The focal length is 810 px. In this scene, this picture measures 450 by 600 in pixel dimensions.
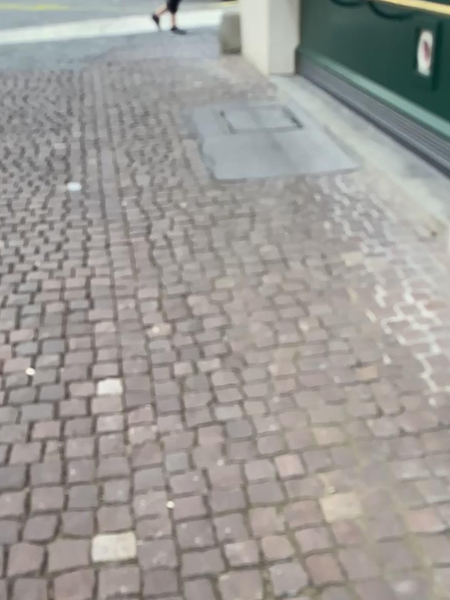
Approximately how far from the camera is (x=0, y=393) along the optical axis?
2806 millimetres

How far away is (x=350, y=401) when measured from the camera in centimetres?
264

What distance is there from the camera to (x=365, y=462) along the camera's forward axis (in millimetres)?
2360

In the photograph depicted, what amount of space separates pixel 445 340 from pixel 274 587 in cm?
133

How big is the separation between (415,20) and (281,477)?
133 inches

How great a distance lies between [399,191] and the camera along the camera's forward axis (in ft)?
14.3

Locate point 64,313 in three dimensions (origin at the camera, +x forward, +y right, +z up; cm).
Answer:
(334, -66, -6)

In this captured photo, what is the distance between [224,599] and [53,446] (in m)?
0.83

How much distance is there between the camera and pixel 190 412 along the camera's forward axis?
265 centimetres

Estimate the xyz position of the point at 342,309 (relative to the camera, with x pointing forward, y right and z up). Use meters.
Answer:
(3.22, 0.47, -0.04)

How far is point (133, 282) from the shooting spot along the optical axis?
11.7ft

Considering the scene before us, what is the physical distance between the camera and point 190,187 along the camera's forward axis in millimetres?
4677

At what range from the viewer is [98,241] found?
404 centimetres

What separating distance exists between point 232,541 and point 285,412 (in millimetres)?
597

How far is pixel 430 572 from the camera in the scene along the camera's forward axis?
1.96 metres

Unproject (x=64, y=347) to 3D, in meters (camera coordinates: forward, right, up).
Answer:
(3.08, -0.61, -0.18)
